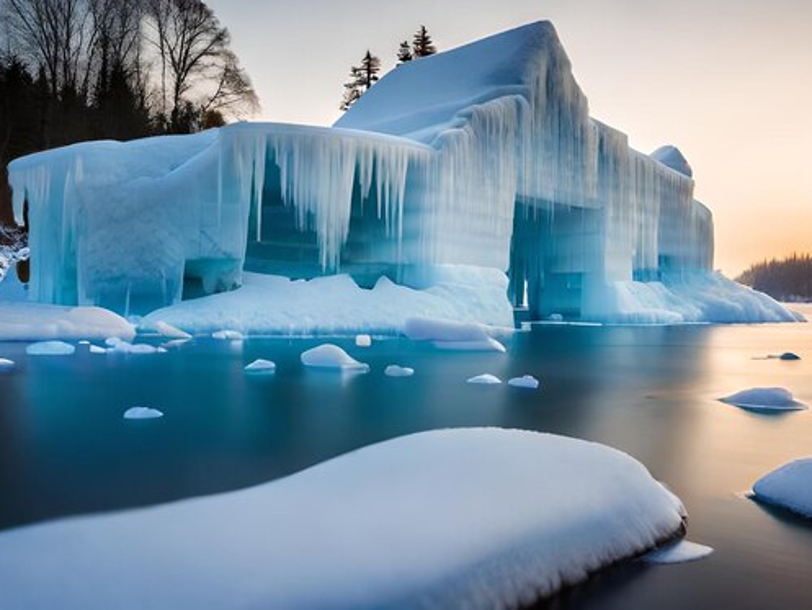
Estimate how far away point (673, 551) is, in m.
2.578
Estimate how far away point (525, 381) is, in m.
7.531
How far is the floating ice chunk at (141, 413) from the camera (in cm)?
531.2
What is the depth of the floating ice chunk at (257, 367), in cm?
850.0
